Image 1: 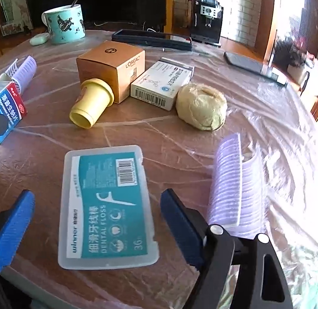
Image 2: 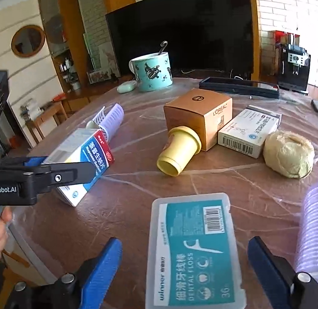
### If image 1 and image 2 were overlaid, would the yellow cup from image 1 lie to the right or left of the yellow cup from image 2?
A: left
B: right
A

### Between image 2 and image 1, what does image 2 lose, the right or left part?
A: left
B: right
B

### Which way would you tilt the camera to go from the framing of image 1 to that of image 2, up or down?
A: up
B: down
A

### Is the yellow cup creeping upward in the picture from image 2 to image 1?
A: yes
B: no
A

